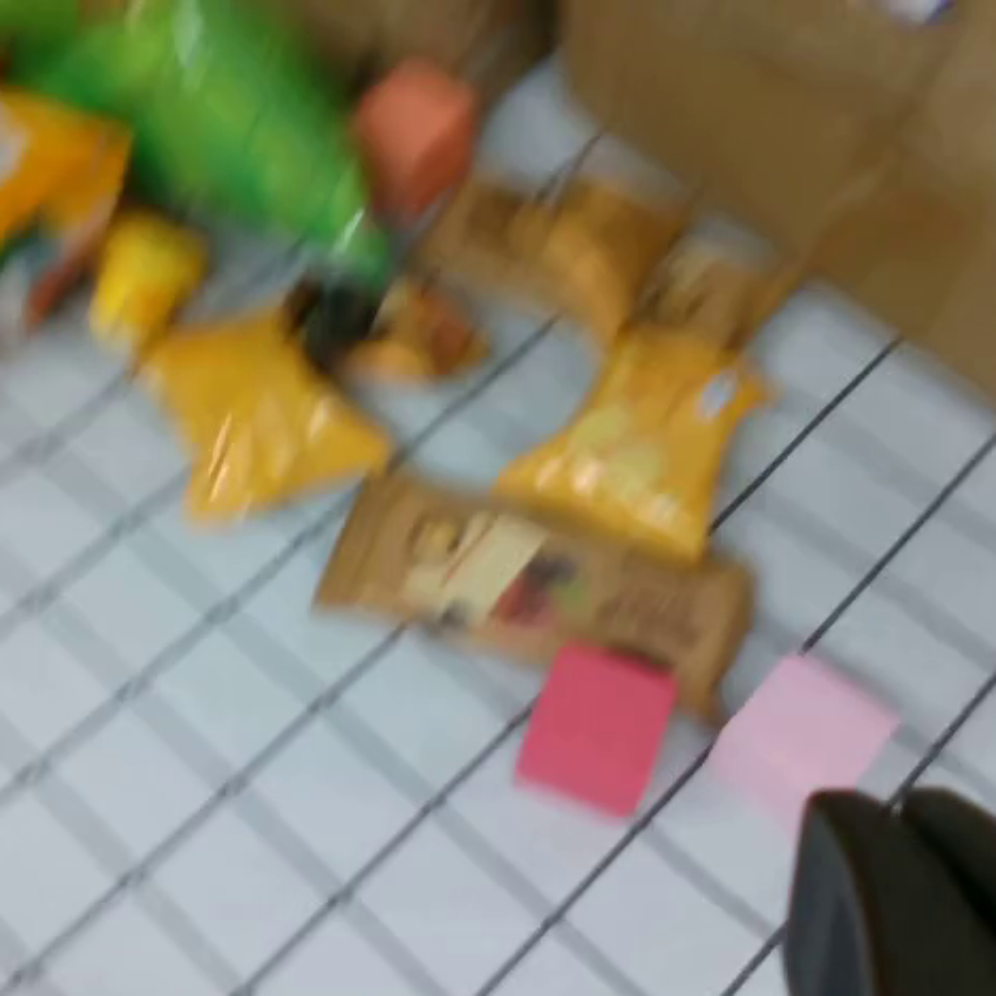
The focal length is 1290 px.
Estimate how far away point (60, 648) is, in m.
0.424
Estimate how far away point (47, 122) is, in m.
0.403
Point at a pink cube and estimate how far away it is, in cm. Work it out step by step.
Location: (811, 733)
Edges: (756, 801), (848, 678)
Span in pixels = √((848 - 756)² + (801 - 678)²) = 154 px
True span ≈ 4.5 cm
Depth = focal length · true span / span in pixels = 1290 · 4.5 / 154 = 37.7 cm
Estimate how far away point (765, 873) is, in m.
0.387
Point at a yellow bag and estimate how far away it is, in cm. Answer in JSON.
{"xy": [267, 430], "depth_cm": 44.1}
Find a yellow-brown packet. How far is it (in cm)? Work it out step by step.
Location: (509, 579)
Edges: (343, 531), (737, 646)
Span in pixels = √((737 - 343)² + (646 - 531)²) = 410 px
True span ≈ 13.2 cm
Depth = focal length · true span / span in pixels = 1290 · 13.2 / 410 = 41.5 cm
